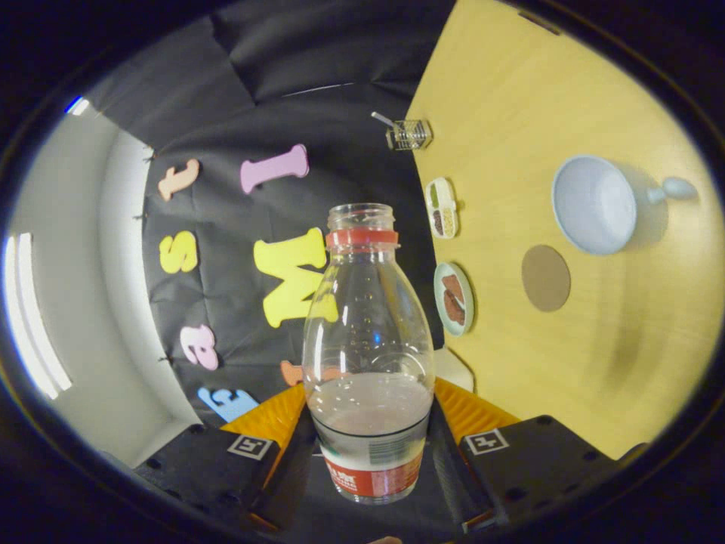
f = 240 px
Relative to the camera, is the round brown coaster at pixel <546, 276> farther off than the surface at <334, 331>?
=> Yes.
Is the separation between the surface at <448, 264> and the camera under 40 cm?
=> No.
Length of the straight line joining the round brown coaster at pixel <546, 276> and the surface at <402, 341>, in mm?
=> ~305 mm.
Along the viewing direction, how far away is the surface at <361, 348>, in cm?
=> ~8.5 cm.
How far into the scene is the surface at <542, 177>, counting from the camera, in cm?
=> ~22.6 cm.
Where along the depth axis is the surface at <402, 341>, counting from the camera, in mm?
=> ~88 mm.
